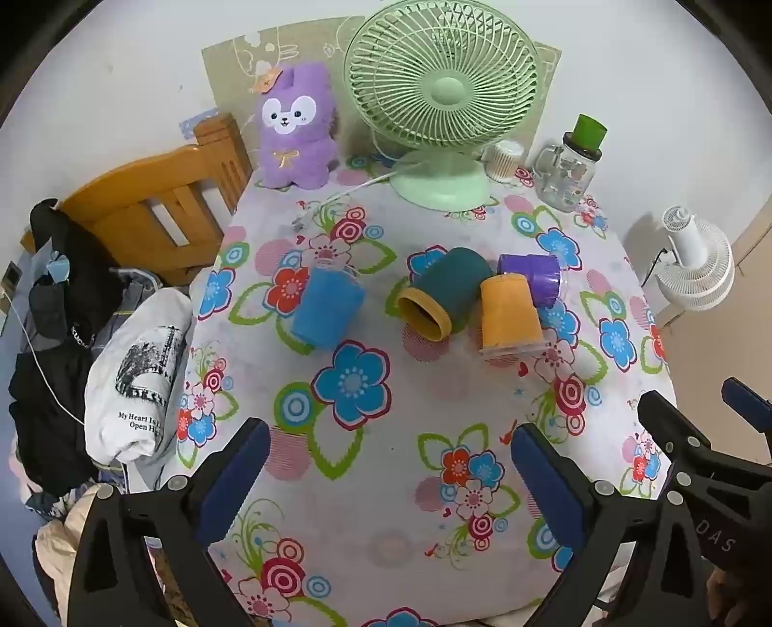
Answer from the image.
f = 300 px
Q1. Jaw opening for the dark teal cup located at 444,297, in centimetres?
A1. 7.2 cm

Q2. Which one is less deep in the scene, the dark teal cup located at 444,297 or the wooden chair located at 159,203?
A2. the dark teal cup

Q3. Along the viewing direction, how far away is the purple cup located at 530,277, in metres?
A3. 0.307 m

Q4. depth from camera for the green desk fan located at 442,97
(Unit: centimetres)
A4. 22.4 cm

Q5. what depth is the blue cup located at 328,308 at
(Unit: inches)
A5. 11.5 in

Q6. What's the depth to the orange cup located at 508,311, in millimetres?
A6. 278 mm

